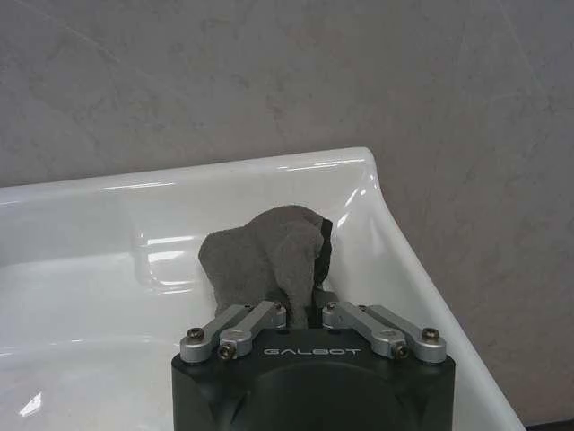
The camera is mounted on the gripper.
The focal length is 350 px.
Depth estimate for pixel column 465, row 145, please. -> 33.3 centimetres
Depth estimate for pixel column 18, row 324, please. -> 27.3 centimetres
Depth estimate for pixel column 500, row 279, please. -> 45.8 centimetres
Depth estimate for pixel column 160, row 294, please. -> 28.0 centimetres
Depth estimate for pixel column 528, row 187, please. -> 37.5 centimetres
